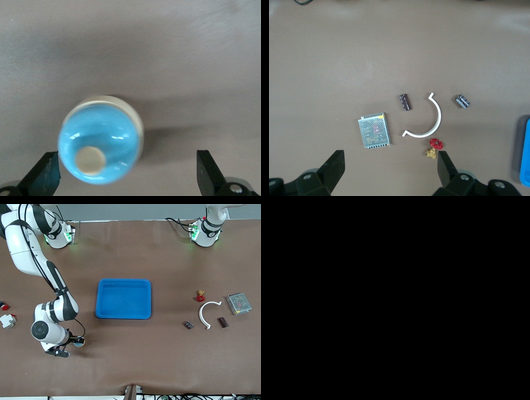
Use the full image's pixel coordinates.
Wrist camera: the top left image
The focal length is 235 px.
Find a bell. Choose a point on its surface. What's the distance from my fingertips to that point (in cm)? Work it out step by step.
Where the fingertips would meet: at (127, 154), depth ≈ 16.4 cm
Bell: at (100, 140), depth ≈ 15.7 cm
Forward = object depth - fingertip depth = 15.7 - 16.4 = -0.7 cm
Right of the fingertips ≈ -1.8 cm
Down from the fingertips ≈ -1.3 cm
Total distance = sqrt(forward^2 + right^2 + down^2) = sqrt((-0.7)^2 + (-1.8)^2 + (-1.3)^2) = 2.3 cm
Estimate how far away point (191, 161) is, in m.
0.193
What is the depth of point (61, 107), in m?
0.191
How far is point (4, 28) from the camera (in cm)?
18.3
